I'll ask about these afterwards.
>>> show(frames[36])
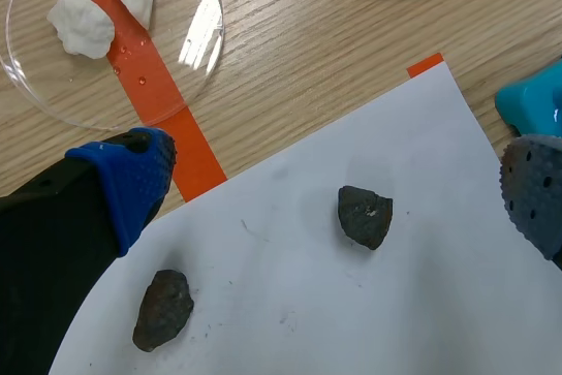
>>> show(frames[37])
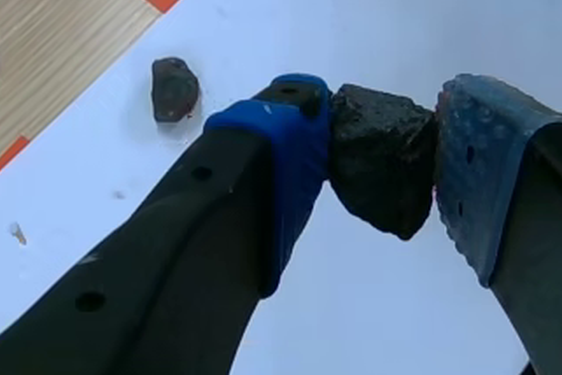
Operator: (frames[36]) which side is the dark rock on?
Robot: left
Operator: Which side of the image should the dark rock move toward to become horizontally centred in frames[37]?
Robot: left
